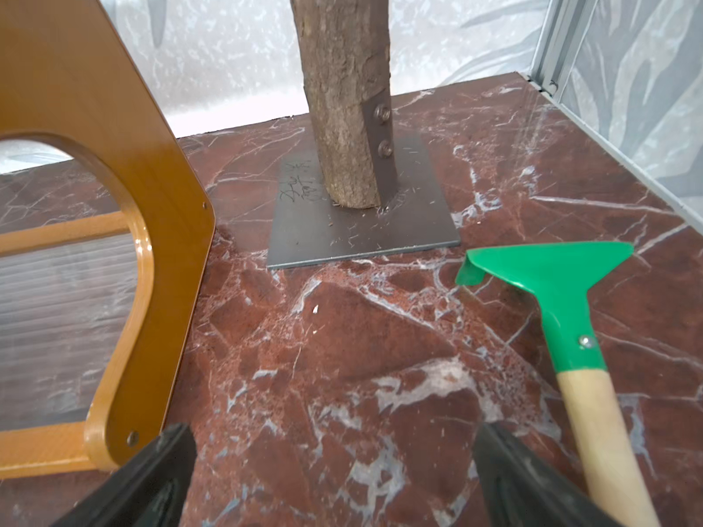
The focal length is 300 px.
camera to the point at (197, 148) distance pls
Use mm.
357
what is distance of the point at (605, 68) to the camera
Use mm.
341
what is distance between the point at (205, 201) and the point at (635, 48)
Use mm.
428
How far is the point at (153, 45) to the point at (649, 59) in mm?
525
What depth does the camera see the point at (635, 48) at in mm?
307
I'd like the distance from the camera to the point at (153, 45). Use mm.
347
